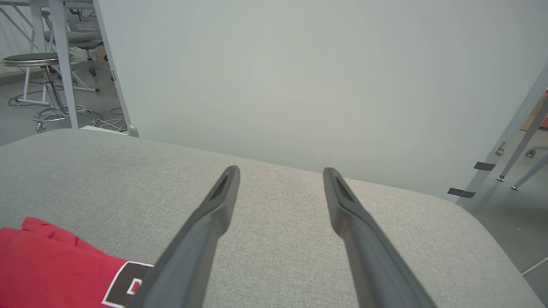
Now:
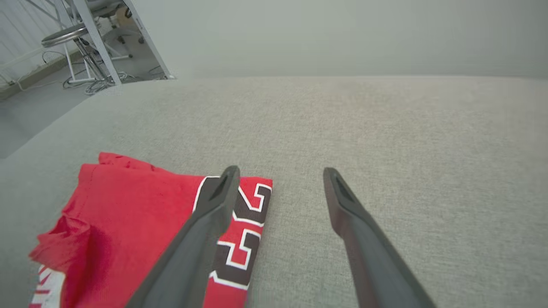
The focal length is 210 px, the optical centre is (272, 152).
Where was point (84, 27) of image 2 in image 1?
[56, 57]
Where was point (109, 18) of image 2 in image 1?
[88, 50]
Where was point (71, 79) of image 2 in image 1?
[21, 98]
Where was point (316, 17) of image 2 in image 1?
[272, 112]
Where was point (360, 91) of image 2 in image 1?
[292, 187]
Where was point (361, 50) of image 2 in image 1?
[304, 144]
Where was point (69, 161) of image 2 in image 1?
out of view
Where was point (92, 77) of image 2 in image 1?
[47, 101]
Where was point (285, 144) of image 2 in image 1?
hidden
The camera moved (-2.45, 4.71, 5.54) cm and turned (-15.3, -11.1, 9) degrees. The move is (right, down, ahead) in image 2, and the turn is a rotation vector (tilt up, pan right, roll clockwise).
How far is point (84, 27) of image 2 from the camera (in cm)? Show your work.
Match in image 1: (56, 57)
Lens distortion: too large to triangulate
Depth: about 109.0 cm
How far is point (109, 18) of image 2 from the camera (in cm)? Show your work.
Match in image 1: (88, 50)
Lens distortion: too large to triangulate
Depth: about 206.6 cm
